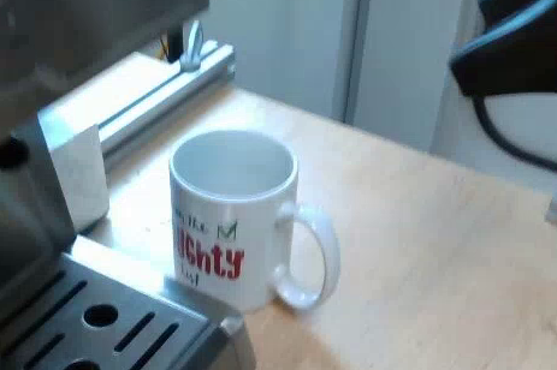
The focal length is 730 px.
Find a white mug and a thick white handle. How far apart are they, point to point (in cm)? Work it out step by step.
White mug: pixel (232, 177), depth ≈ 50.1 cm
Thick white handle: pixel (302, 299), depth ≈ 49.0 cm
Offset in the image plane ≈ 9.7 cm
Depth offset = 50.1 - 49.0 = 1.1 cm
Distance = √(offset in the image plane² + depth offset²) = √(9.7² + 1.1²) = 9.8 cm
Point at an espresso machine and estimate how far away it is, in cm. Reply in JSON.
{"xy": [53, 369], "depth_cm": 37.6}
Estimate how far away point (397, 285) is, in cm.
52.0
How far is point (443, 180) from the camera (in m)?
0.618
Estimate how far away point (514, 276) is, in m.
0.533
